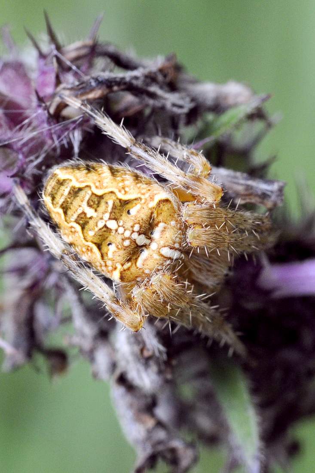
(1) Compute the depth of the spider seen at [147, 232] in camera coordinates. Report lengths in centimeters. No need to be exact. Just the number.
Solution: 5
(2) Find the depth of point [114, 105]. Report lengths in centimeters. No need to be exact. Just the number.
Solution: 5
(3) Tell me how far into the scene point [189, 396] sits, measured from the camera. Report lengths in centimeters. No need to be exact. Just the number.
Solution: 6
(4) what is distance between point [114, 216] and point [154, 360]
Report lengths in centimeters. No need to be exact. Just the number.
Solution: 1
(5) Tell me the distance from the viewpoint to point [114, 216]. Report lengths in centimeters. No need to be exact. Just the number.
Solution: 4
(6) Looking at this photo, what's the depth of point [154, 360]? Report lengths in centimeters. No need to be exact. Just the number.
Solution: 5
